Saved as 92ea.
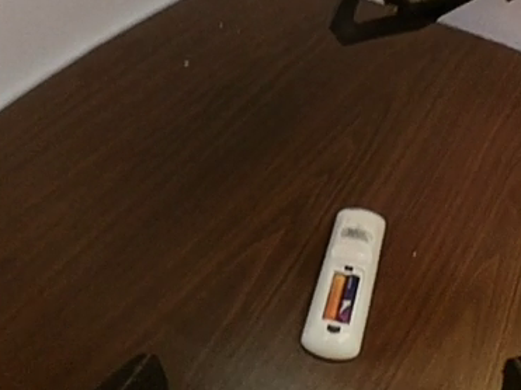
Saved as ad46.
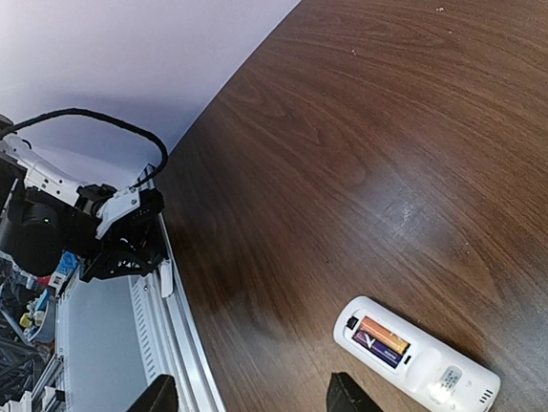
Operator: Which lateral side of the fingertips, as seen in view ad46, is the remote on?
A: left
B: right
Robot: B
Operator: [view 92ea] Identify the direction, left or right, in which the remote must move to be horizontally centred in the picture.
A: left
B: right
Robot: A
